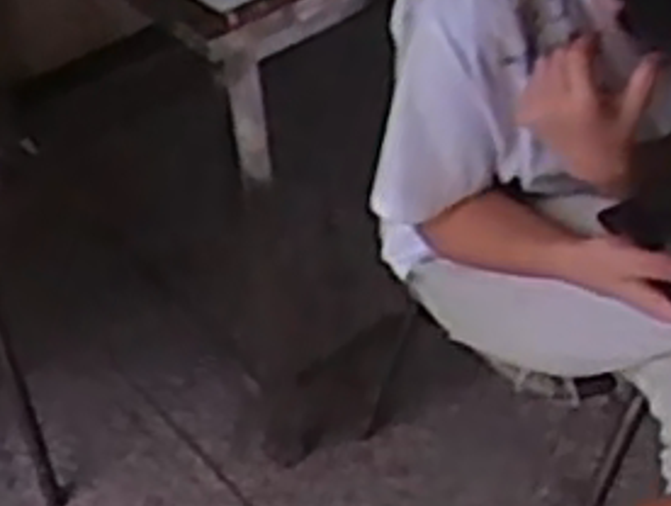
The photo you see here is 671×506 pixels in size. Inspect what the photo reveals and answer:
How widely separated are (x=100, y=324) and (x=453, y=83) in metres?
1.169

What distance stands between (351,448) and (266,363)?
0.163 meters

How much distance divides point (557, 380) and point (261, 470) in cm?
50.4

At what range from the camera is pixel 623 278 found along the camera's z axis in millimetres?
1153

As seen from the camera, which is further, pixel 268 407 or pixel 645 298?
pixel 268 407

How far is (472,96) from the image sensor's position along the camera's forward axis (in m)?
1.188

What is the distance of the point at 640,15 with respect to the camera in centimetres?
147.7

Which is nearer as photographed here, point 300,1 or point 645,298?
point 645,298

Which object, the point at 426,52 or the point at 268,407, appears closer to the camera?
the point at 426,52

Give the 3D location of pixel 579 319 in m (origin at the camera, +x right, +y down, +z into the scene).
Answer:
(0.225, 0.061, 1.321)

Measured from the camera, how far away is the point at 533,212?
1.324 meters

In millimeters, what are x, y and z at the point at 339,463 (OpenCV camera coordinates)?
(3, 274, 1832)

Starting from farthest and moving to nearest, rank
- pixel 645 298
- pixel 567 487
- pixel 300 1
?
1. pixel 567 487
2. pixel 300 1
3. pixel 645 298

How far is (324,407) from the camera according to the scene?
1.838 meters

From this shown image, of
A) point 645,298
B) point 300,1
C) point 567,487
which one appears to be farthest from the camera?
point 567,487

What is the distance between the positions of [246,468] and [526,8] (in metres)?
0.849

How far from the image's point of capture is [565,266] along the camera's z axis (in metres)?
1.204

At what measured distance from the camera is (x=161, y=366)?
76.20 inches

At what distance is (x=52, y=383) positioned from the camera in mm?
1928

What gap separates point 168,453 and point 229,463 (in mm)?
85

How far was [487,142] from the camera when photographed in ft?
4.192

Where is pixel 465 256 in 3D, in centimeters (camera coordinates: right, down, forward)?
(12.2, 0.3, 133.6)

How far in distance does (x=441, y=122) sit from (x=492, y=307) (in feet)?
0.791
